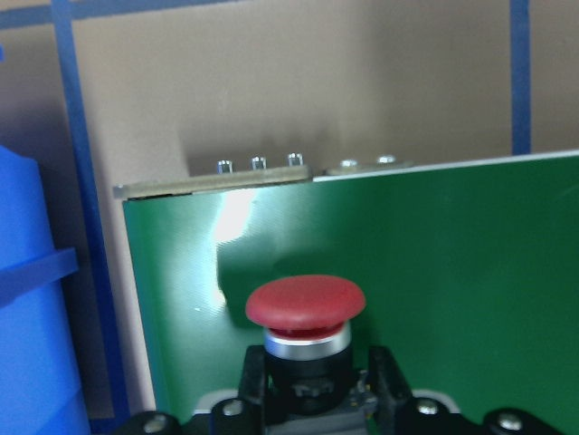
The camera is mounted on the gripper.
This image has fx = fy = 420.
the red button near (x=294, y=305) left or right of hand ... Left.
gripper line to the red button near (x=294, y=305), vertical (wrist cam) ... 31 millimeters up.
